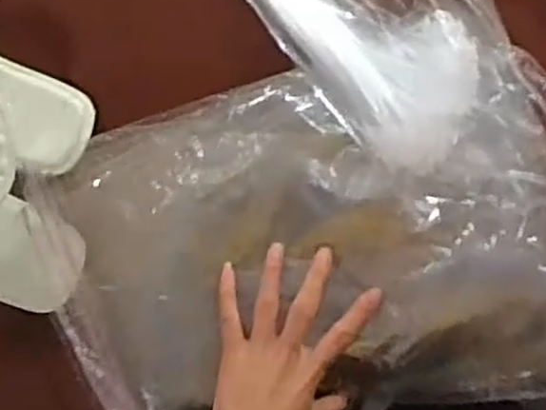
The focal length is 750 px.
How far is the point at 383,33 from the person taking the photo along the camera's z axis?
57.6cm

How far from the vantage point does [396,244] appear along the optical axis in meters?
0.584

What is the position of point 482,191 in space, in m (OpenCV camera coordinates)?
(0.149, -0.010, 0.569)

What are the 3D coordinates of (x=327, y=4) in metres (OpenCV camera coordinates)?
(0.041, -0.155, 0.589)

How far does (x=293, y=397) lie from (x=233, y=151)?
7.55 inches

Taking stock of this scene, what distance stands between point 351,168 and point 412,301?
10.9 cm

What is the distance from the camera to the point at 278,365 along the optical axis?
572mm

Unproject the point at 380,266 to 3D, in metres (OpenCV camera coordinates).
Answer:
(0.079, 0.047, 0.589)

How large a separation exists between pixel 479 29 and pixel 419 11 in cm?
4.5

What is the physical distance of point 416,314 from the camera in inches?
22.92

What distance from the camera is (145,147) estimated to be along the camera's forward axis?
22.60 inches

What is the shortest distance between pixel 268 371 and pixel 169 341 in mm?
81

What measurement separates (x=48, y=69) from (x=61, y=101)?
0.046 m

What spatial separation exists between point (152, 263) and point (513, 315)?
26.8 centimetres

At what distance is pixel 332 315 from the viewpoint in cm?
60.0

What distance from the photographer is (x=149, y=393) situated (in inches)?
23.19

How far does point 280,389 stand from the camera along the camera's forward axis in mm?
567

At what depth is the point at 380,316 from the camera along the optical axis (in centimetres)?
58.8
